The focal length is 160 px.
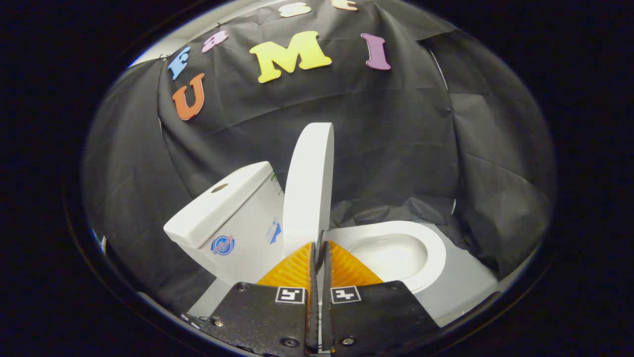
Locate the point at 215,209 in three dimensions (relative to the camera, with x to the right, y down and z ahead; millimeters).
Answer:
(-188, 60, 234)

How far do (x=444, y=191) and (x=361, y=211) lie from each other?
65.2cm

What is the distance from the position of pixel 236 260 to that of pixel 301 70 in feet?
3.093

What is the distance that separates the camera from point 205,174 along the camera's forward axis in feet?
3.065

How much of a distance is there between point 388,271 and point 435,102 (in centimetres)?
104.2

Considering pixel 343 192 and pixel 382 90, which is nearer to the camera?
pixel 382 90

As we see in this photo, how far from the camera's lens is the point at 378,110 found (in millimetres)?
786

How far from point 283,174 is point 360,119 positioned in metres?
0.602

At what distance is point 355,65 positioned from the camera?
62.5 cm

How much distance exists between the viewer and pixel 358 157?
0.947 meters

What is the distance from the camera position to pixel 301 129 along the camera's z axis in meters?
0.835

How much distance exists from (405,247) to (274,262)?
43.1 cm

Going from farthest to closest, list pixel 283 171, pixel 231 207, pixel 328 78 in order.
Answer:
pixel 283 171 > pixel 328 78 > pixel 231 207

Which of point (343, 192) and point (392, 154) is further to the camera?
point (343, 192)

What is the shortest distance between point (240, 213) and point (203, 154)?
35.90 inches

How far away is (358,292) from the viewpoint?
62 mm

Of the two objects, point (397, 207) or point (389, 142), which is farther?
point (397, 207)

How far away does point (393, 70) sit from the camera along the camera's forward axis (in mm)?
626

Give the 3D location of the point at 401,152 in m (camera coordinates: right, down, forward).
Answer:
(0.512, -0.207, 0.918)

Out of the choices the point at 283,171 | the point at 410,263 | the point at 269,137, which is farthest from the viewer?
the point at 283,171

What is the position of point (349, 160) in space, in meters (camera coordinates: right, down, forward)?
(0.173, -0.138, 0.959)

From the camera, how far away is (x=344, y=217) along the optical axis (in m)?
1.195

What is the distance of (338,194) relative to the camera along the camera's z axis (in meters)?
1.089
